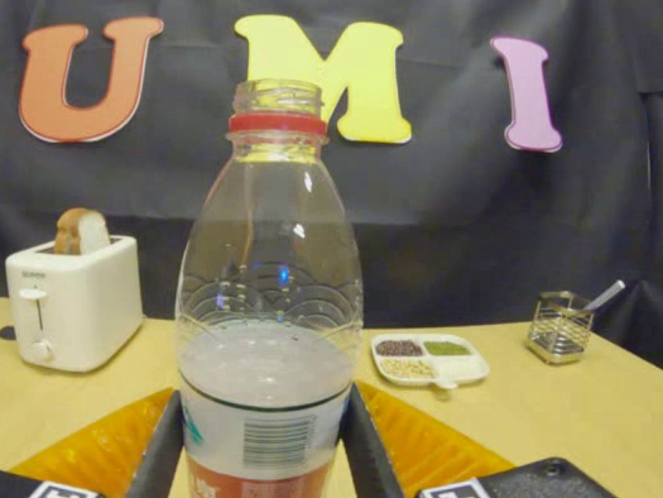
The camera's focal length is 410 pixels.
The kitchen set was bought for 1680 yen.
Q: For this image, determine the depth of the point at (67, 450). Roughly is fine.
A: Maybe 8 cm.
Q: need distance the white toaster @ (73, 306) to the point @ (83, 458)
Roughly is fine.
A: Around 40 cm.
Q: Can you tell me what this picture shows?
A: A gripper is around an open clear plastic bottle at a table, with a toaster, a divided dish and a wire holder behind it and colourful letters on a black backdrop.
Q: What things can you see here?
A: Bottle, toaster with bread, divided dish, wire holder, colourful letters
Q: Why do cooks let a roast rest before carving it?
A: Resting helps the meat hold on to its juices when it is cut.
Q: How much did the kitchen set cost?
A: The kitchen set cost 1680 yen.
